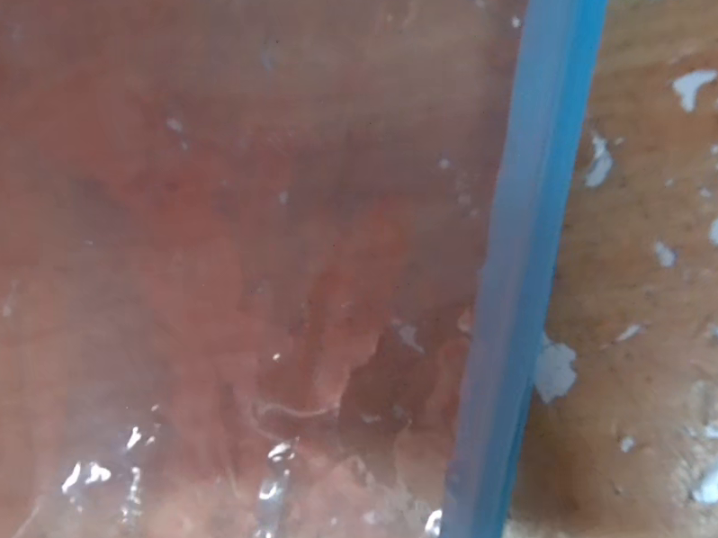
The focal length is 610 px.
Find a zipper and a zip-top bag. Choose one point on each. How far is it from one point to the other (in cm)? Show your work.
Zipper: at (531, 226), depth ≈ 10.9 cm
Zip-top bag: at (157, 179), depth ≈ 11.8 cm
Gap across the image ≈ 7.2 cm
Depth gap = 11.8 − 10.9 = 0.9 cm
Straight-line distance = √(gap across the image² + depth gap²) = √(7.2² + 0.9²) = 7.3 cm
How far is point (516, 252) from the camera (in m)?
0.111
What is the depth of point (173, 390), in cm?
12.8
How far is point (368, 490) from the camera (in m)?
0.126
